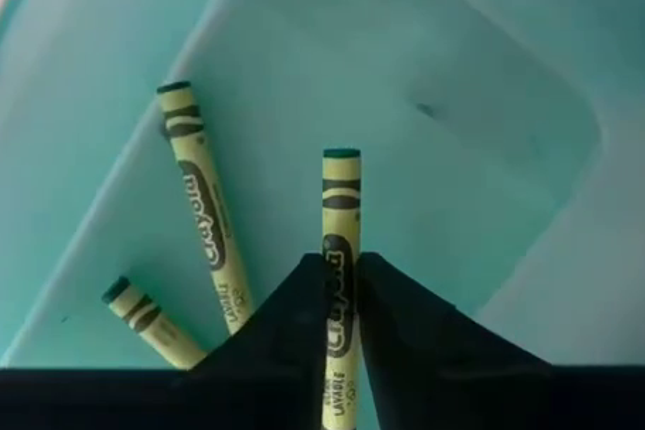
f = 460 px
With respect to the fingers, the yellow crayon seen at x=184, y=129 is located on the left.
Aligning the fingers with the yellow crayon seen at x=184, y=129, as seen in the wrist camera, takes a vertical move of 3 cm up.
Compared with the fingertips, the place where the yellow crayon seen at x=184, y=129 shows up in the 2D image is higher.
